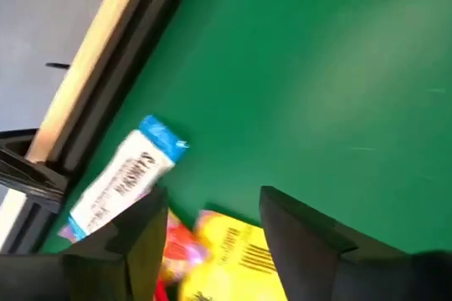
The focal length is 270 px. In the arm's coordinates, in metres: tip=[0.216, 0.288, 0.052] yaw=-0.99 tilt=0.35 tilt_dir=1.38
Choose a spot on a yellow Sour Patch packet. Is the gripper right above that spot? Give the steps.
Yellow Sour Patch packet: at (236, 276)
Where the gripper would land: (233, 175)
Error right in the image: about 0.003 m
Error up in the image: about -0.063 m
Image right, in the arm's axes = (cos(yaw), sin(yaw)) = (cos(-0.99), sin(-0.99)) = (0.549, -0.836)
Image up, in the arm's axes = (-sin(yaw), cos(yaw)) = (0.836, 0.549)
Move = error right * image right + error up * image up = 0.003 * (0.549, -0.836) + (-0.063) * (0.836, 0.549) = (-0.051, -0.037) m
Goal = tip + move = (0.216, 0.288) + (-0.051, -0.037) = (0.165, 0.251) m
Length of the move = sqrt((-0.051)^2 + (-0.037)^2) = 0.063 m
Lined up (within 0.02 m)? 0.063 >= 0.02, so no
